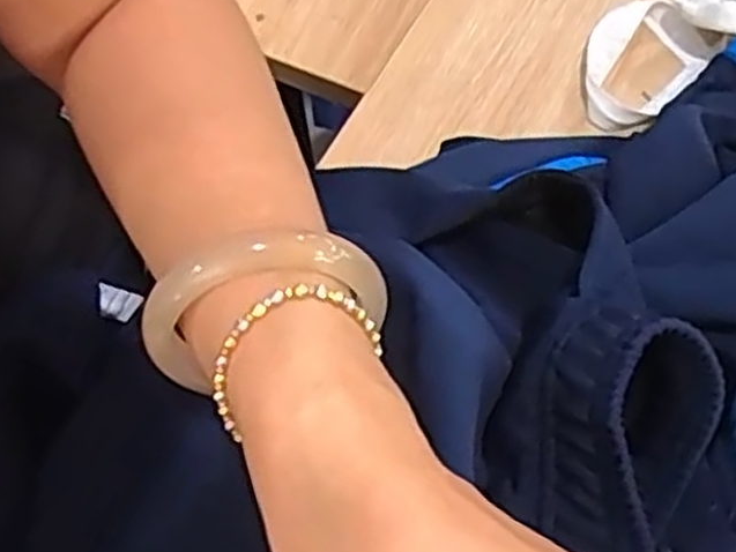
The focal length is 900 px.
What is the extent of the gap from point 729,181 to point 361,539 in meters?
0.241

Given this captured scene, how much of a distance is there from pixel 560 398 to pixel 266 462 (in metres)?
0.109

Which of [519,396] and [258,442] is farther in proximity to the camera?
[519,396]

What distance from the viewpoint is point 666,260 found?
339mm

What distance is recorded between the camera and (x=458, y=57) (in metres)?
0.478

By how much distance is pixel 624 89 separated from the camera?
0.475 meters

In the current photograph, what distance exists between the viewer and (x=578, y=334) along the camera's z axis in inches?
11.41

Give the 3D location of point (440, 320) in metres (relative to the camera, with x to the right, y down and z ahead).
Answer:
(0.025, 0.015, 0.311)

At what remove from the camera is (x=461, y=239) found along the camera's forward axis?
36.4 cm

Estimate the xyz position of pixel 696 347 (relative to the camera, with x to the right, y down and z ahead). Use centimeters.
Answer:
(10.1, 2.2, 27.4)

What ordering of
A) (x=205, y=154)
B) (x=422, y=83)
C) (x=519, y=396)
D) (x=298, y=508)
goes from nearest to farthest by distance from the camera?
1. (x=298, y=508)
2. (x=205, y=154)
3. (x=519, y=396)
4. (x=422, y=83)

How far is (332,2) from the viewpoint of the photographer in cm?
54.1

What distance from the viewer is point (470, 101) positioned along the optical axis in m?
0.467

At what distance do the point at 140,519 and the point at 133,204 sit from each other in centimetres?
12.9

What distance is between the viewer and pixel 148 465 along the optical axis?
358 millimetres

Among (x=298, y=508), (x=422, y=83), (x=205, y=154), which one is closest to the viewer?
(x=298, y=508)

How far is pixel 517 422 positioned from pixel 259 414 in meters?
0.113

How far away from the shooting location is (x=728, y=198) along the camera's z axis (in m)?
0.354

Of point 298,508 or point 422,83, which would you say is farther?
point 422,83

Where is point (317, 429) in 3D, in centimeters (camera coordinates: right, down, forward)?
(-1.1, 3.5, 20.9)

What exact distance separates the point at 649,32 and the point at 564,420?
28.4 centimetres

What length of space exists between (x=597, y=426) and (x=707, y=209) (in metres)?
0.132

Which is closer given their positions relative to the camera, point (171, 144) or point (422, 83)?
point (171, 144)
